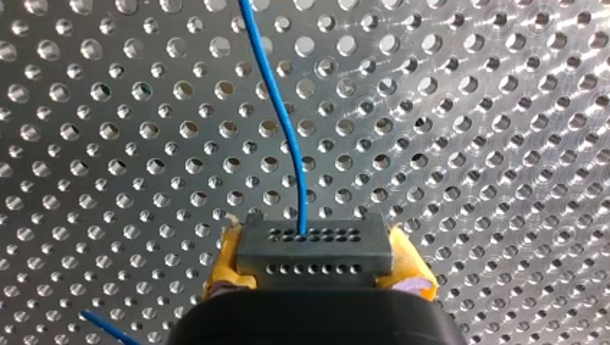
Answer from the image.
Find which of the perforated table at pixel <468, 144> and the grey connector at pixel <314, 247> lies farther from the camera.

That would be the perforated table.

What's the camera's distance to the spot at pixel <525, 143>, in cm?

The depth is 23.1 cm.

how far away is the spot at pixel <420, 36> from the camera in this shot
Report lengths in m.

0.205 m.

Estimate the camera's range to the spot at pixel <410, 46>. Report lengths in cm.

The spot at pixel <410, 46> sits about 20.7 cm away.

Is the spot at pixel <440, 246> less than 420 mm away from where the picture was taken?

yes

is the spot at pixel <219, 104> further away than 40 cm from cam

no

